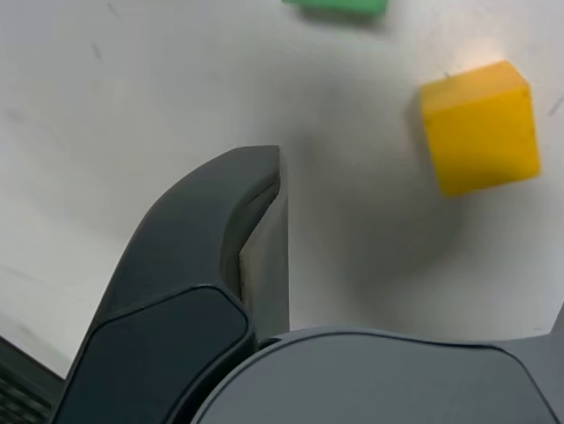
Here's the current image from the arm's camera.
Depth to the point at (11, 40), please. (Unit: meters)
I'd estimate 0.238 meters.

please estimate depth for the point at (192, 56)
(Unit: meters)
The point at (192, 56) sits about 0.226 meters away.

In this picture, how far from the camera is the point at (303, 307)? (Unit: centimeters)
The point at (303, 307) sits about 30.3 centimeters away.

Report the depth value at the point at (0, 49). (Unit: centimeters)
Roughly 24.2 centimeters from the viewpoint.

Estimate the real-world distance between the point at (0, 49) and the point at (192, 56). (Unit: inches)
It comes to 4.4 inches.

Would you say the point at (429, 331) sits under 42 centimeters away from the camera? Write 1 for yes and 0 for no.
1

